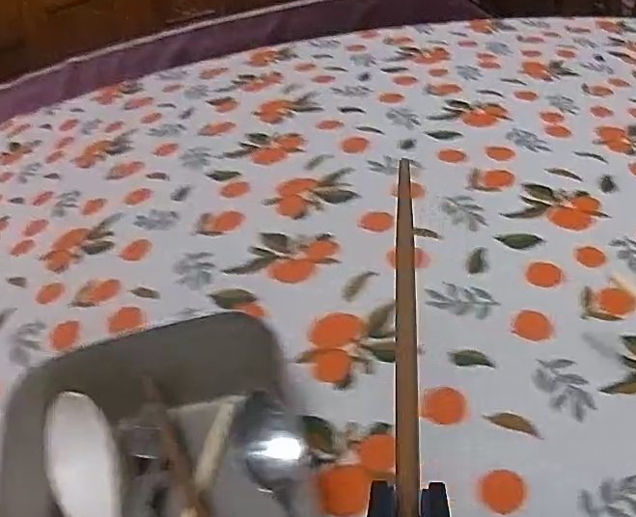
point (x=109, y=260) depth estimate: 372 mm
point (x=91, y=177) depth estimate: 466 mm
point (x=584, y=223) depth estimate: 341 mm
